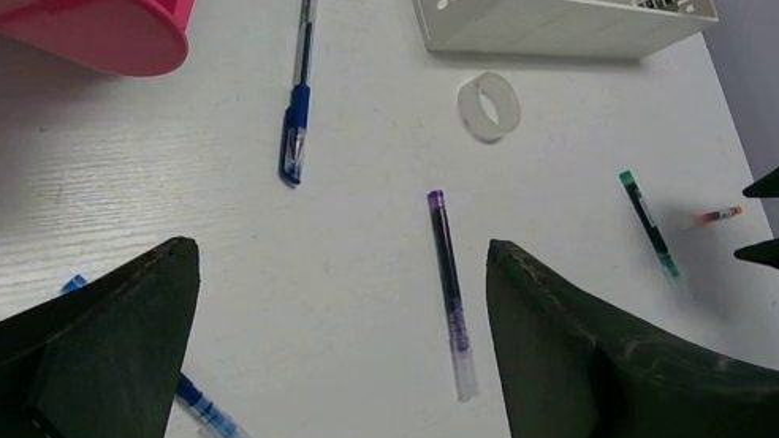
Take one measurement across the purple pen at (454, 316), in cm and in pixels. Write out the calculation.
Physical size ~ 14.3 cm
Edges: (433, 192), (469, 399)
Size in pixels = sqrt((469 - 433)**2 + (399 - 192)**2) = 210 px
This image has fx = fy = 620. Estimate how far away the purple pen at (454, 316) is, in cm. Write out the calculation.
Distance = focal length * physical size / size in pixels = 620 * 14.3 / 210 = 42.2 cm
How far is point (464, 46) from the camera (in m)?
0.500
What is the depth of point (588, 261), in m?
0.532
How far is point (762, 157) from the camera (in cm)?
80.9
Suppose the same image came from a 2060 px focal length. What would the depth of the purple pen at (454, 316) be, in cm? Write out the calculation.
Distance = focal length * physical size / size in pixels = 2060 * 14.3 / 210 = 140.3 cm
